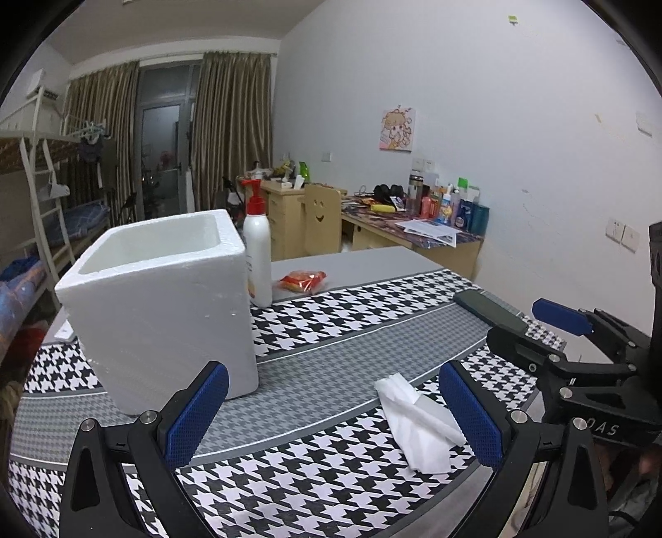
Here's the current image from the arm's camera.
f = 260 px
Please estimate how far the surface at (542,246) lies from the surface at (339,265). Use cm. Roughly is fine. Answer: About 96 centimeters.
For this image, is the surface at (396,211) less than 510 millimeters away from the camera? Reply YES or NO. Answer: NO.
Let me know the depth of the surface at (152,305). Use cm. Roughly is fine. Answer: About 16 centimeters.
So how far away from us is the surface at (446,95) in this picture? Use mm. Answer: About 1009 millimeters.
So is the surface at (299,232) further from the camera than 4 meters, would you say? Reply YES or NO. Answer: NO.
